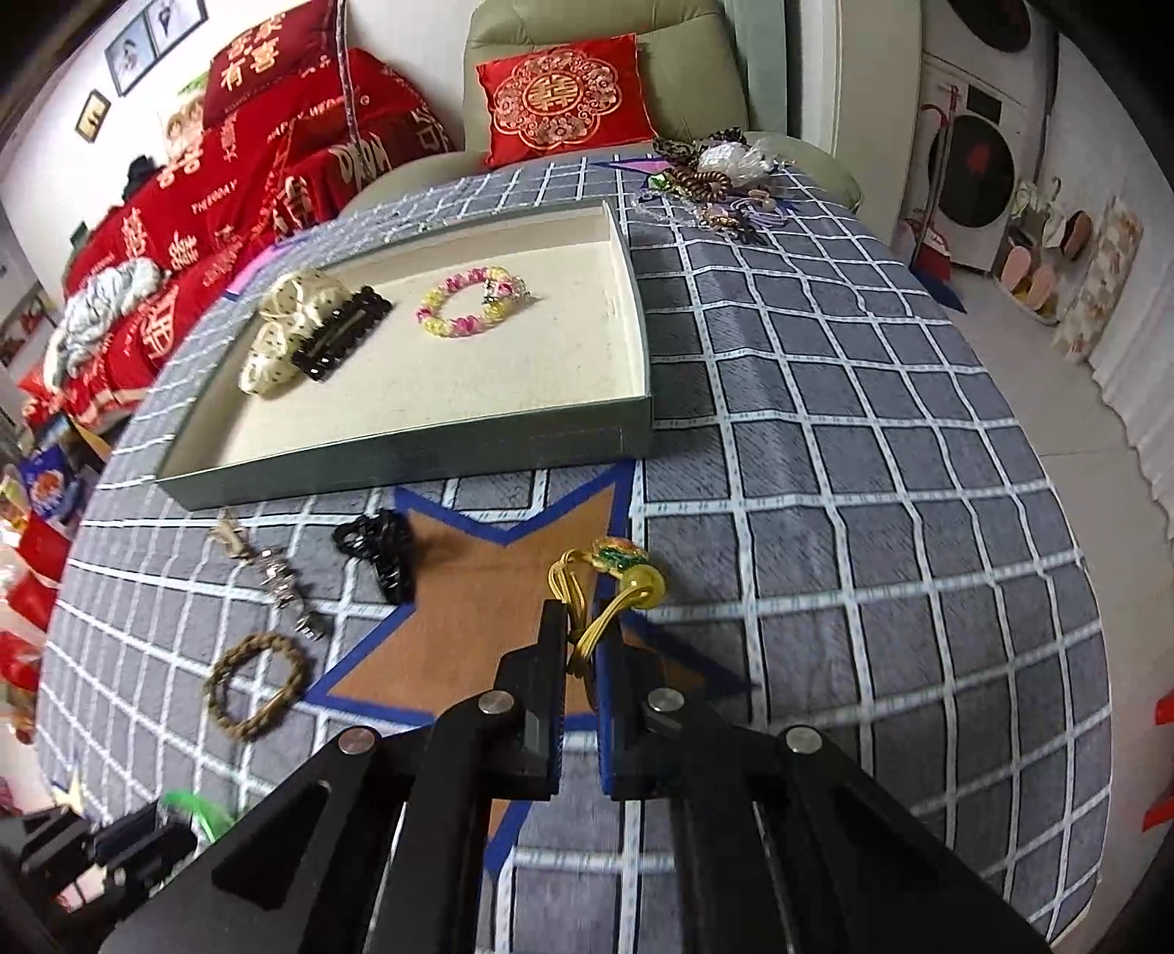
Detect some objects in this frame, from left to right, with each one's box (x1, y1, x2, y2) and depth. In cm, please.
- shallow rectangular box: [157, 200, 652, 510]; 21.3 cm
- brown braided hair tie: [204, 631, 309, 742]; 14.9 cm
- cream fabric scrunchie: [238, 269, 351, 395]; 25.7 cm
- black beaded hair clip: [290, 286, 393, 382]; 25.5 cm
- black beaded hair clip: [332, 509, 415, 605]; 16.1 cm
- pink yellow beaded bracelet: [416, 266, 529, 338]; 25.2 cm

